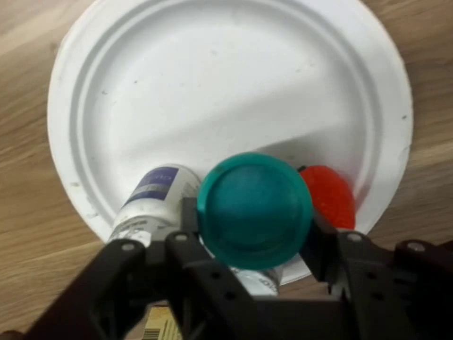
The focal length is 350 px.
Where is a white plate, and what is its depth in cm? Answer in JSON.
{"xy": [197, 80], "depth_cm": 21.6}
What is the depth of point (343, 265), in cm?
10.3
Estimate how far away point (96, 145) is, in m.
0.241
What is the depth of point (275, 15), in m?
0.186
